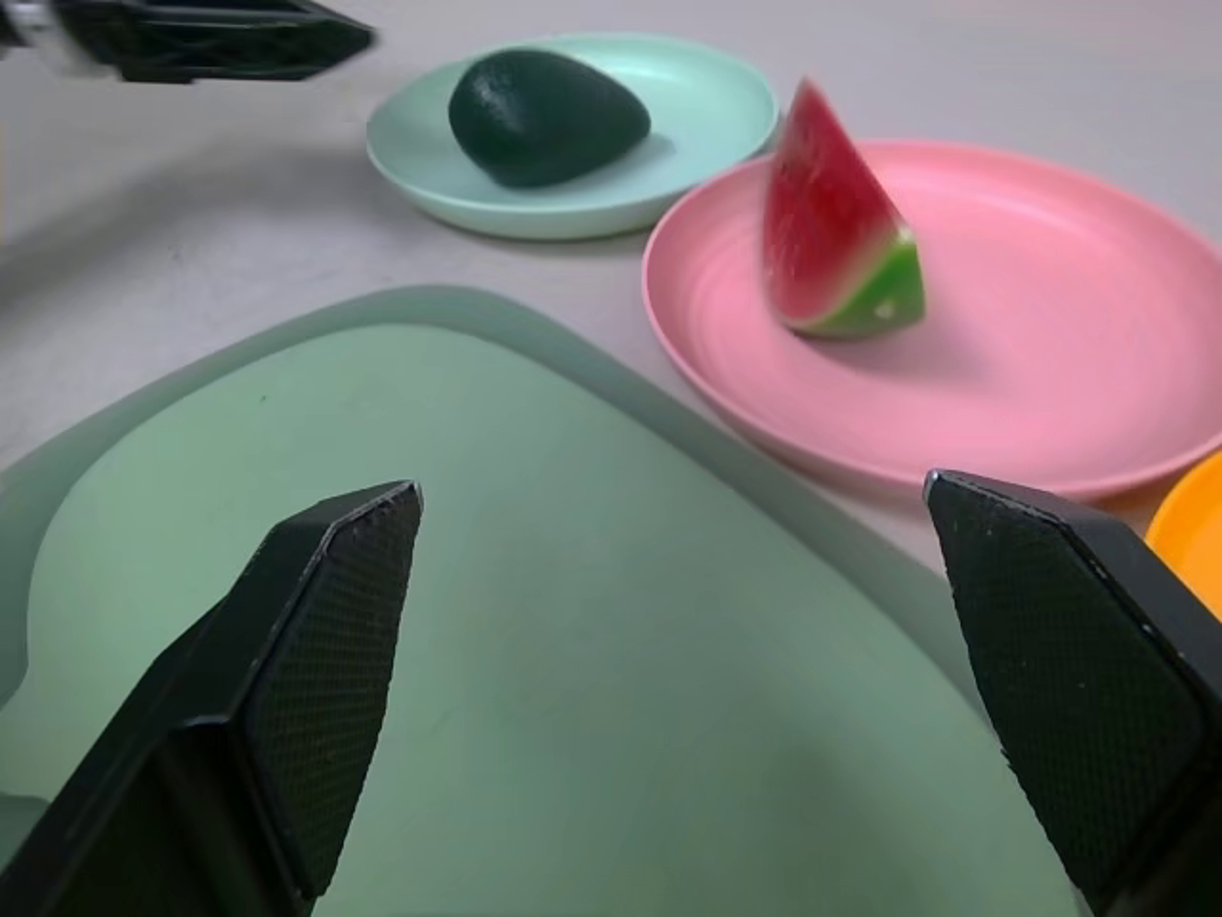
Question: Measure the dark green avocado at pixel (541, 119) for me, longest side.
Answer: Looks like 9.2 centimetres.

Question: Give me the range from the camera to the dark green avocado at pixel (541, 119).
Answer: Estimated at 32.3 centimetres.

